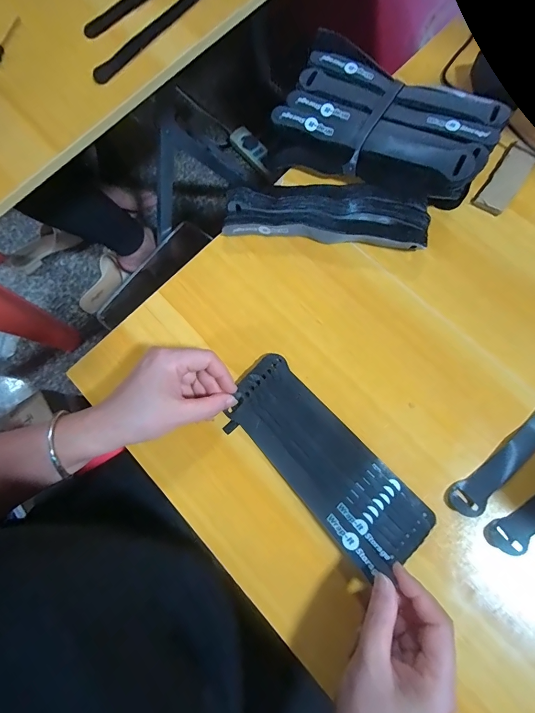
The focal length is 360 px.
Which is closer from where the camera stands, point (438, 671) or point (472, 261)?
point (438, 671)

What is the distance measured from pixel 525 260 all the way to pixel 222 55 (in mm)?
1341

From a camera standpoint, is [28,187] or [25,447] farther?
[28,187]

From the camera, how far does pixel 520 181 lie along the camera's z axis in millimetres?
384

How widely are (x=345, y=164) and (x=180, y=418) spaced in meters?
0.304

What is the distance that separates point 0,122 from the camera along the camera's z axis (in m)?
0.424

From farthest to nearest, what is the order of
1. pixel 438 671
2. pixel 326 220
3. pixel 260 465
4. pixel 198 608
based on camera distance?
pixel 326 220
pixel 260 465
pixel 198 608
pixel 438 671

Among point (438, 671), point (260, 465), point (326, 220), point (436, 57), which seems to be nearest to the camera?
point (438, 671)

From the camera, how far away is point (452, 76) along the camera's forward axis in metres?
0.443

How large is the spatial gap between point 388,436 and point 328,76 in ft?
1.255

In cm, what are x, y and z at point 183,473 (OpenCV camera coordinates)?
(-7.6, 10.6, 32.3)

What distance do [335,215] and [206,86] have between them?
4.299ft

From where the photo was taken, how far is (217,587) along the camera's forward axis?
0.962 ft

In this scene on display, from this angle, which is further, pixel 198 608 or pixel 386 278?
pixel 386 278

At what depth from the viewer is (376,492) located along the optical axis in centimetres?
30.4

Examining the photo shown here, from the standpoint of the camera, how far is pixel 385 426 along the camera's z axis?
0.323 meters

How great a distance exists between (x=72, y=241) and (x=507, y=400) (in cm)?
109.5

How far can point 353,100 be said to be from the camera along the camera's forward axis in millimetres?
379

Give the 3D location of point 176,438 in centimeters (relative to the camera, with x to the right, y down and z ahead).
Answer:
(-8.3, 7.5, 32.5)

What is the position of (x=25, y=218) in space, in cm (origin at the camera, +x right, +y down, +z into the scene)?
(-72.6, -41.4, 106.7)

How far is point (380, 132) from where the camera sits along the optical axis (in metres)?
0.361

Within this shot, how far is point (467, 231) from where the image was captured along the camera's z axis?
0.370 meters

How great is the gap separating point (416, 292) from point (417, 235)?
5.7 cm
